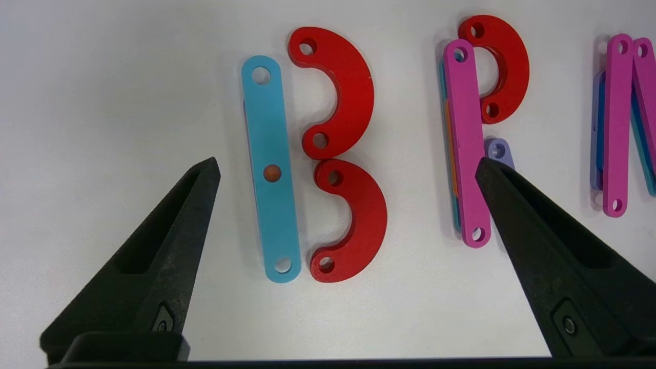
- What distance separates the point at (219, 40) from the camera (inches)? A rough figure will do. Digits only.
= 7
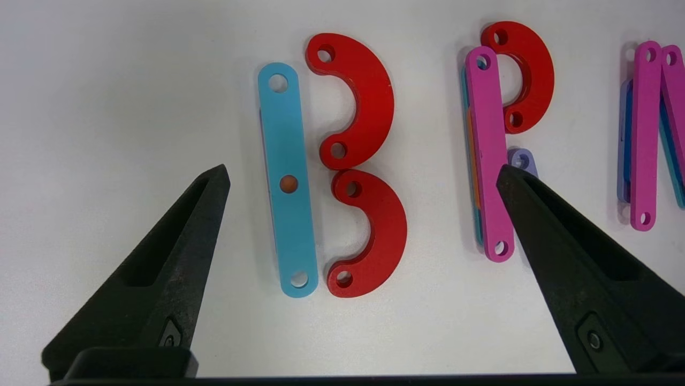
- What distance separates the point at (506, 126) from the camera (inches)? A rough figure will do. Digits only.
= 9
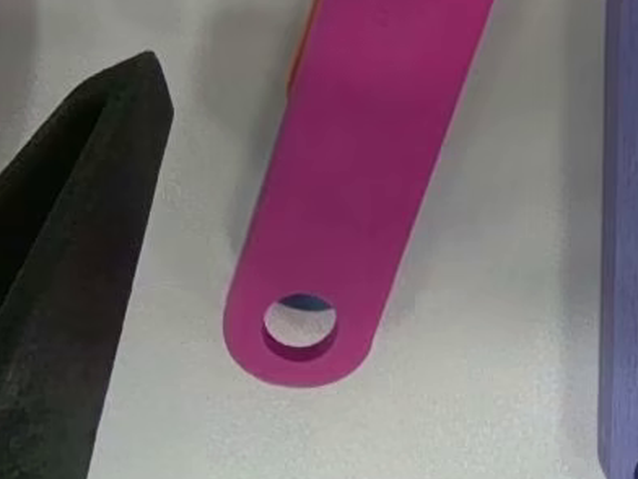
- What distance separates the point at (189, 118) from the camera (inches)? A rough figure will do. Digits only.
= 6
